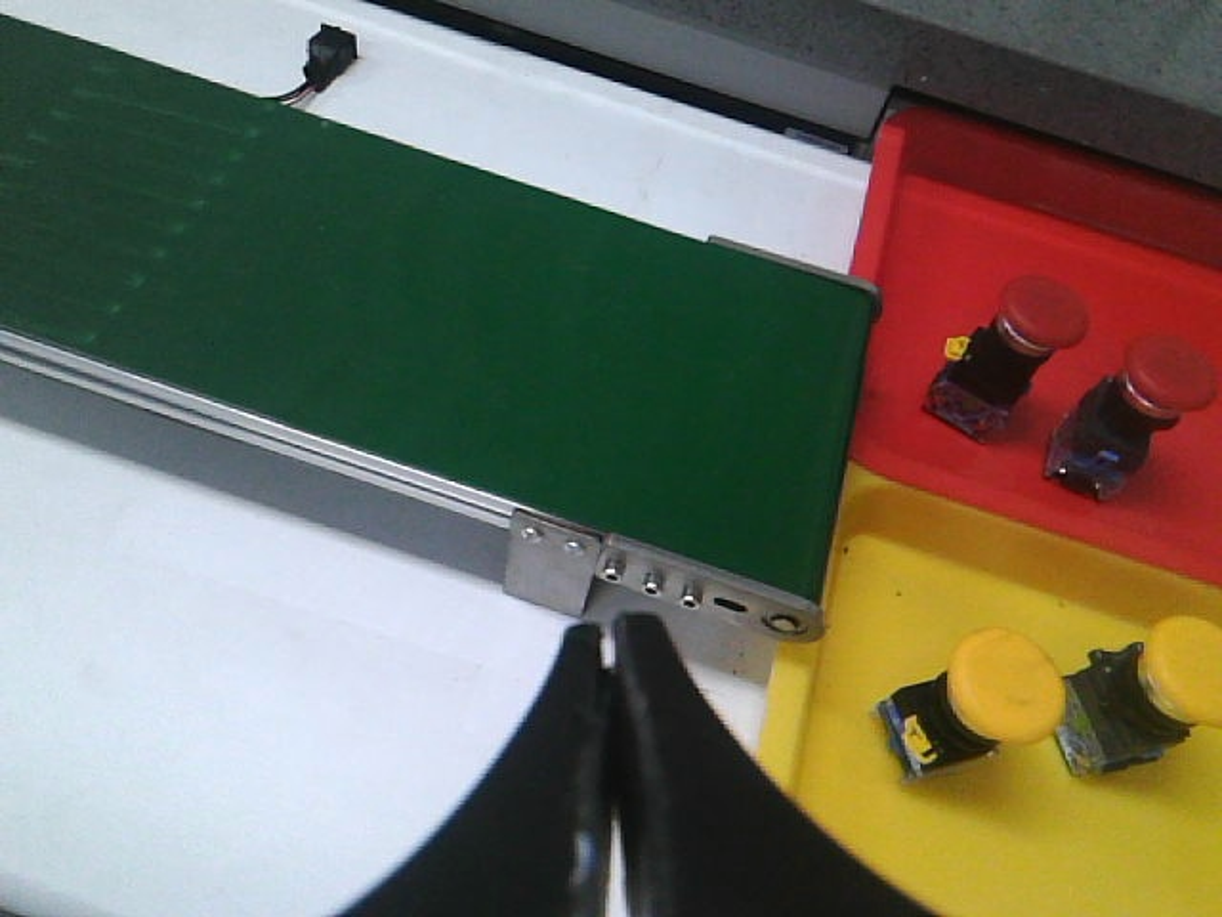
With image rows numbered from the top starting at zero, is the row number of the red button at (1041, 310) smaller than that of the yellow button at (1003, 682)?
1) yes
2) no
1
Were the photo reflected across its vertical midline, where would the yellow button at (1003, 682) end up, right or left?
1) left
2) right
1
